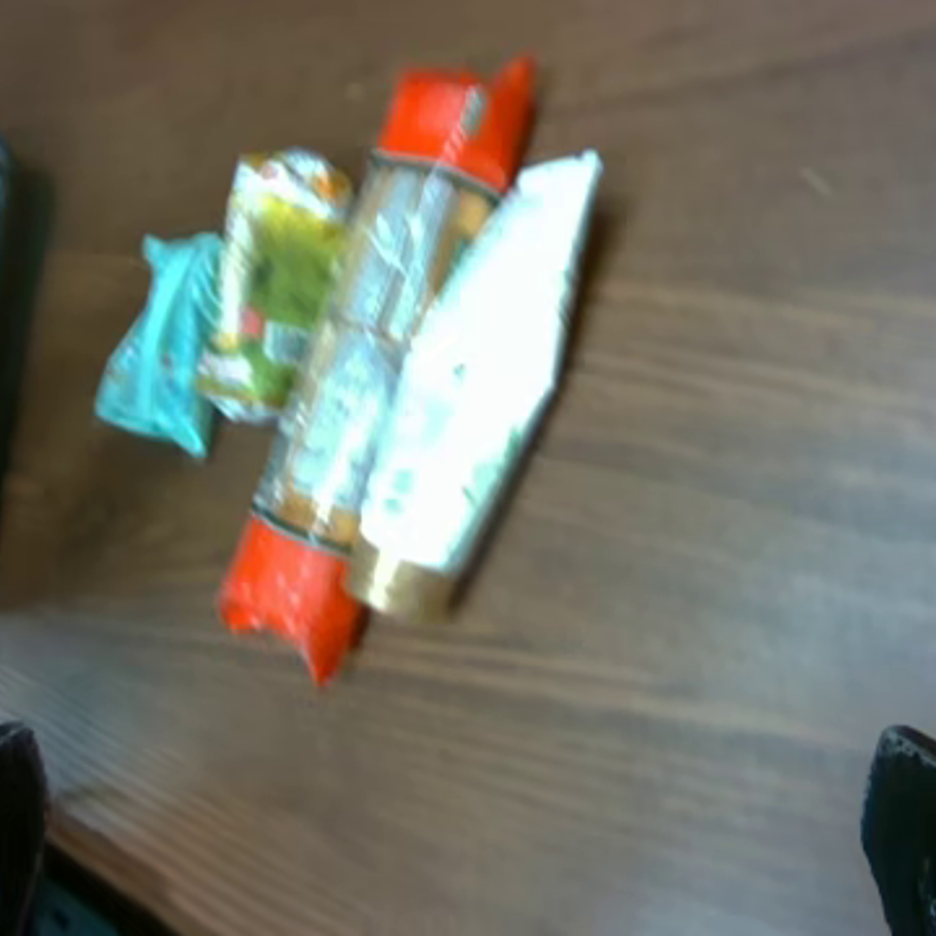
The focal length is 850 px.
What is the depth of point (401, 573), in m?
0.359
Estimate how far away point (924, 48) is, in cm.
33.2
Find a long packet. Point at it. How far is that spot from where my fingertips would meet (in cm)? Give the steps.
Where the fingertips would meet: pixel (450, 773), depth ≈ 9.5 cm
Long packet: pixel (456, 120), depth ≈ 38.7 cm
Forward = object depth - fingertip depth = 38.7 - 9.5 = 29.2 cm
Right of the fingertips ≈ 0.2 cm
Down from the fingertips ≈ -19.3 cm
Total distance = √(forward² + right² + down²) = √(29.2² + 0.2² + (-19.3)²) = 35.0 cm
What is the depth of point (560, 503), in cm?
37.7
